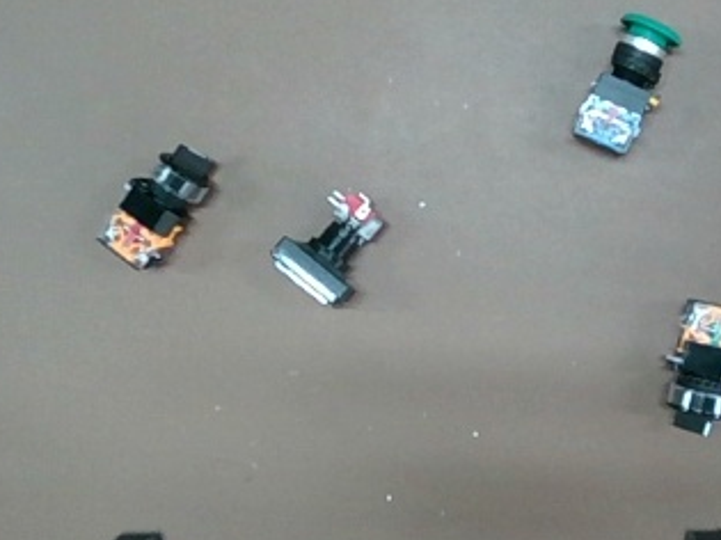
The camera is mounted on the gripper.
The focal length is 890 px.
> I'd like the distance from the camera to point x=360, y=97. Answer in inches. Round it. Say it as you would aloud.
twenty-two inches
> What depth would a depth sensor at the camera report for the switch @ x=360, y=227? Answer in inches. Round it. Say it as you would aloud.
twenty-one inches
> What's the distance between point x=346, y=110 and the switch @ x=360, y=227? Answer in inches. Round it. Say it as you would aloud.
three inches
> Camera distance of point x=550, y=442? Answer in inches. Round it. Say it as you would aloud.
twenty-one inches
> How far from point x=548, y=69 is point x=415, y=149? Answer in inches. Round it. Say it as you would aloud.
four inches
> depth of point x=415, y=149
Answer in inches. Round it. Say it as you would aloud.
twenty-one inches
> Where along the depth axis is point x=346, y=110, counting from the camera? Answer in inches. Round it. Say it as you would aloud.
twenty-two inches
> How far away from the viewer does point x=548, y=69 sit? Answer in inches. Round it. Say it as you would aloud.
twenty-one inches
